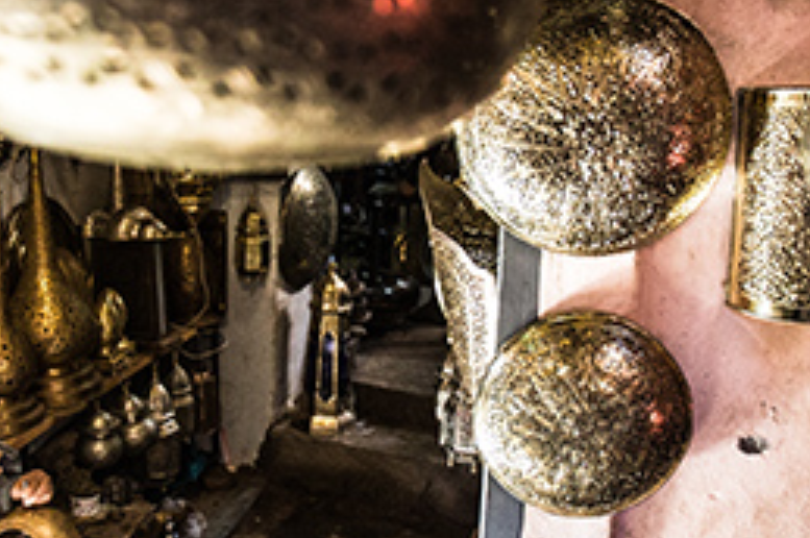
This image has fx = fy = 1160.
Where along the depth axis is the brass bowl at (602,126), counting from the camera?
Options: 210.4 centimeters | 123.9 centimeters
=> 123.9 centimeters
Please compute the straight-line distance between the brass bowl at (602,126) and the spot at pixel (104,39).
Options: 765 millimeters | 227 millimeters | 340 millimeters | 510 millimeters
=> 765 millimeters
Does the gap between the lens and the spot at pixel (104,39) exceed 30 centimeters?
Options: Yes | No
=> Yes
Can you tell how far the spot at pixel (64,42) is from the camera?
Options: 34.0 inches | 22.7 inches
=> 22.7 inches
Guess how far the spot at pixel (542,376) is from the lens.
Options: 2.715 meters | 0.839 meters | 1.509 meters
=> 1.509 meters
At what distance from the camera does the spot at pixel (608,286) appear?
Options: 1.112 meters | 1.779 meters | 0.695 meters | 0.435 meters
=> 1.779 meters
